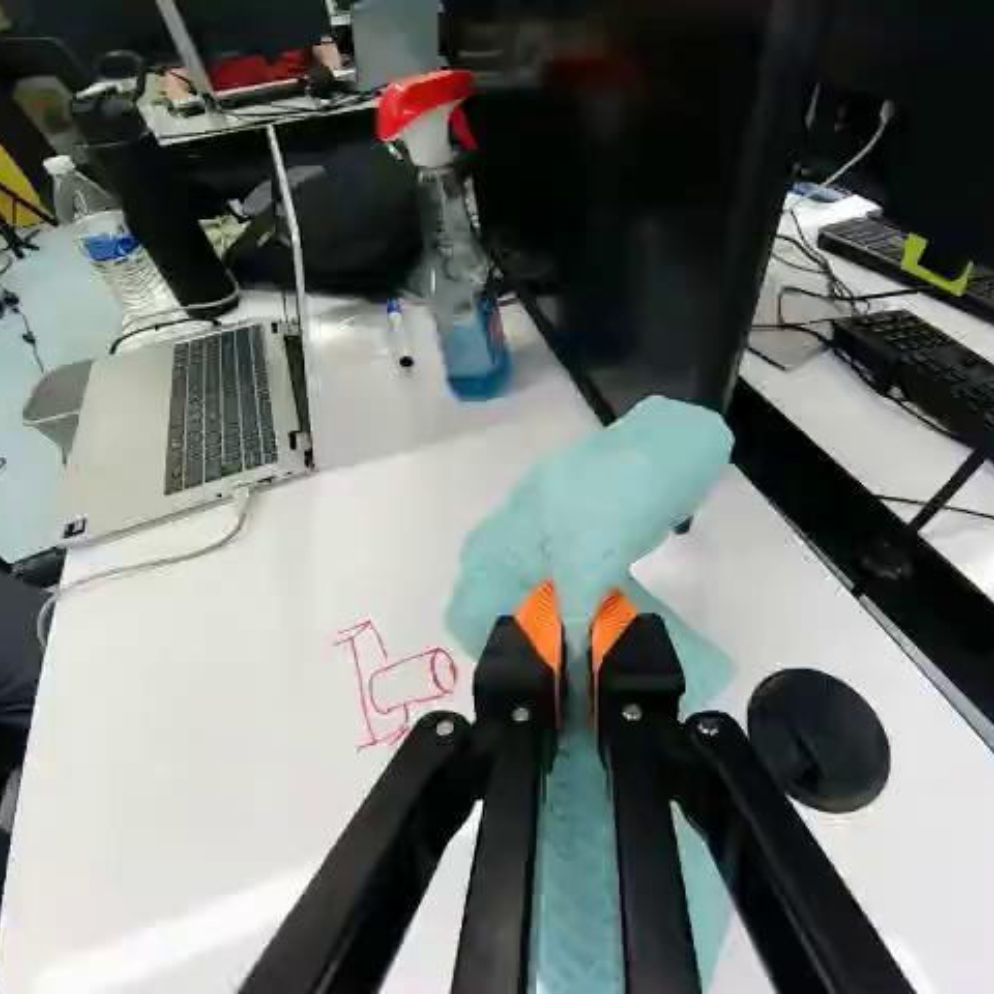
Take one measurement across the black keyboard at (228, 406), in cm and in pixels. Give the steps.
Physical size ≈ 10.8 cm
Endpoints: (169, 414), (270, 402)
Apparent size = √((270 - 169)² + (414 - 402)²) = 102 px
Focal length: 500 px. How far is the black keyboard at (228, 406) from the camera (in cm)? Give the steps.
Distance = focal length · physical size / apparent size = 500 · 10.8 / 102 = 52.9 cm
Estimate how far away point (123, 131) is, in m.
0.51
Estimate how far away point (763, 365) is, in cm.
56.9
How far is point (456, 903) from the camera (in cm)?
27.4
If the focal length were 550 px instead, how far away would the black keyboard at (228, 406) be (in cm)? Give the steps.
Distance = focal length · physical size / apparent size = 550 · 10.8 / 102 = 58.2 cm
